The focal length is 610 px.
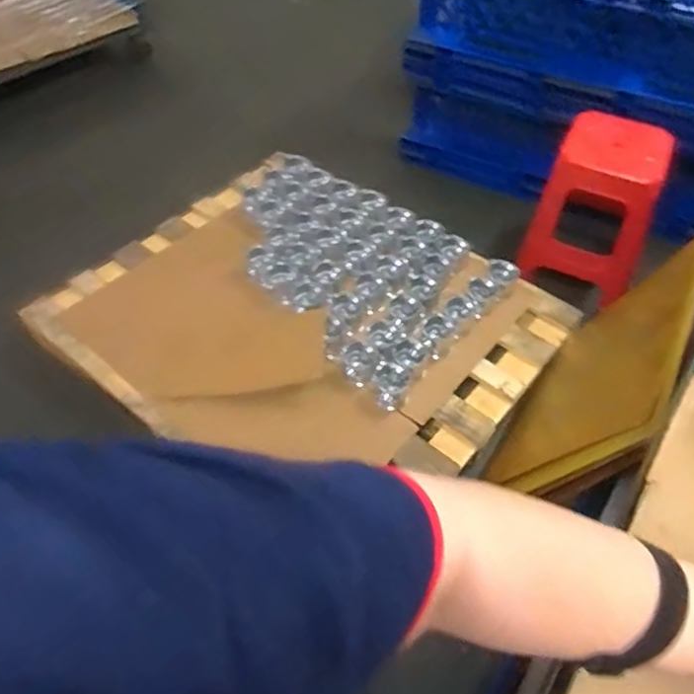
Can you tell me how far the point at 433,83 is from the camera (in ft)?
8.22

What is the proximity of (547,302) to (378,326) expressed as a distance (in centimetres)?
60.2

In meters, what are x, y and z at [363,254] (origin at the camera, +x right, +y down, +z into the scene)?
(0.060, -0.306, 1.991)

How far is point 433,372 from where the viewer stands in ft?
5.63

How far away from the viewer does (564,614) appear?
0.33 meters

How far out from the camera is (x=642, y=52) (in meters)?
2.08

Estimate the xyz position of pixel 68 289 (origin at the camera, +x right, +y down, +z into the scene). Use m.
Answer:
(-0.894, -0.186, 2.051)

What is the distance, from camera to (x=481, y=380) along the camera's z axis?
1708mm

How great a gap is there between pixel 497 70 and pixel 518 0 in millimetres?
320

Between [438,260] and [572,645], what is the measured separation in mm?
1667

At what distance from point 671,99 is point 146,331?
2.00 m

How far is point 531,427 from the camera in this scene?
1.59 m

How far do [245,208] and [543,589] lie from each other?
194.4 centimetres

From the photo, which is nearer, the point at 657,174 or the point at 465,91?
the point at 657,174

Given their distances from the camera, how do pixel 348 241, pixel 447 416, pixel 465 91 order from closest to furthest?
1. pixel 447 416
2. pixel 348 241
3. pixel 465 91

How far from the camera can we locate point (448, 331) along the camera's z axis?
1772 mm

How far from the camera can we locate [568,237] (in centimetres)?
194.9

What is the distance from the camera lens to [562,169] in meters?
1.81

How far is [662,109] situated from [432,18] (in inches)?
36.42

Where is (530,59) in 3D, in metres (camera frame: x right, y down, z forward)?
(0.720, -1.123, 2.299)

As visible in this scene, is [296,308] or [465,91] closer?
[296,308]

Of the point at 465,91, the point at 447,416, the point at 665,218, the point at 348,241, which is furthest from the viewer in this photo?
the point at 465,91

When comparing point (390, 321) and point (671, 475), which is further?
point (390, 321)
